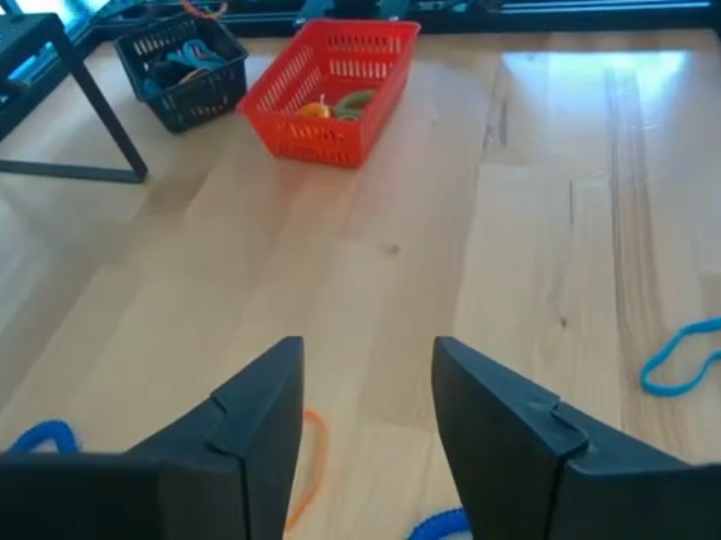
**Question:** Tell me the distance from the camera to the spot at 696,183. Report lengths in mm. Return JSON.
**Answer:** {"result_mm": 365}

**Question:** Tell me the distance from the camera to the spot at 149,329. Report lengths in mm. Return JSON.
**Answer:** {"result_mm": 336}

**Question:** Tell me the distance from the camera to the spot at 672,32. Report lengths in mm. Return JSON.
**Answer:** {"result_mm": 487}

